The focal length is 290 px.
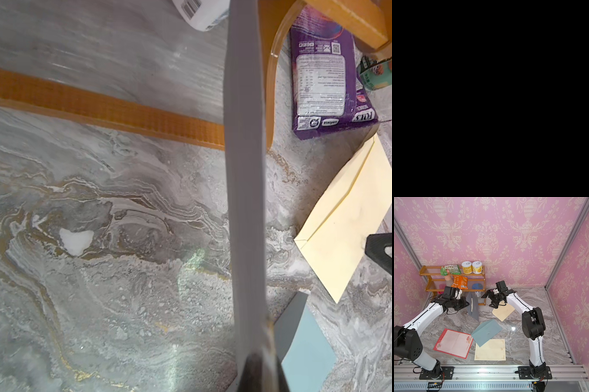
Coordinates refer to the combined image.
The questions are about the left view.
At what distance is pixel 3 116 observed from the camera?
0.223 meters

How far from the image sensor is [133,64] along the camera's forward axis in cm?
25.5

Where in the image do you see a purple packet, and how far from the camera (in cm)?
(328,81), 30.8 cm

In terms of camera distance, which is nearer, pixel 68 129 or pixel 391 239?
pixel 391 239

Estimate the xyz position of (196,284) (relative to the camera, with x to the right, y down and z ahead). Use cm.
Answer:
(0.3, 7.5, 27.0)

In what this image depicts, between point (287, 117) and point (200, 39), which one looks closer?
point (200, 39)

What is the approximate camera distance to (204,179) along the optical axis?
278 mm

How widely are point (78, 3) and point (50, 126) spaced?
0.089 metres

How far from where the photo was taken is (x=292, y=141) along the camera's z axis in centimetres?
32.3

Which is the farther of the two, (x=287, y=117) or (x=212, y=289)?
(x=287, y=117)

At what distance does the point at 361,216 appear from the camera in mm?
368

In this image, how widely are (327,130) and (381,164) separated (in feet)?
0.475

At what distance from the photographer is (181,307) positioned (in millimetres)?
263

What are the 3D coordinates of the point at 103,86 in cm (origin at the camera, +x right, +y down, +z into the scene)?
(-6.6, -7.7, 24.5)

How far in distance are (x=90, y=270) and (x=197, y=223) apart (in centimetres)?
9.0

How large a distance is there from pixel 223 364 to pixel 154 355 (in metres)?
0.069

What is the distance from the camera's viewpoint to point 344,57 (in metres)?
0.308

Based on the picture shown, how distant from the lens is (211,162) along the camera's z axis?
0.922 ft
